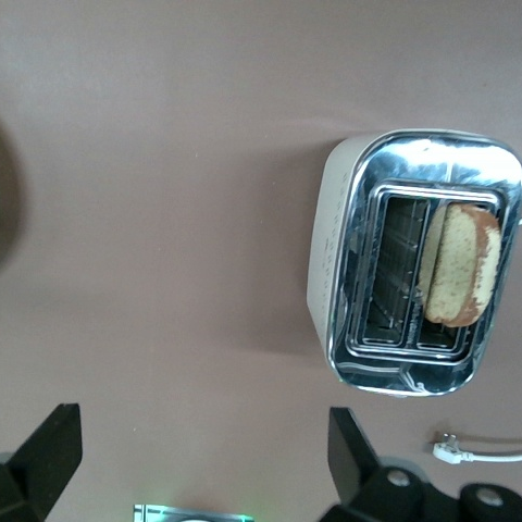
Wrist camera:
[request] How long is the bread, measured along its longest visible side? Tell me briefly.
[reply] At full length, the bread measures close to 10.3 cm.
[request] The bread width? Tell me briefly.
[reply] A grasp on the bread requires a jaw opening of about 6.5 cm.
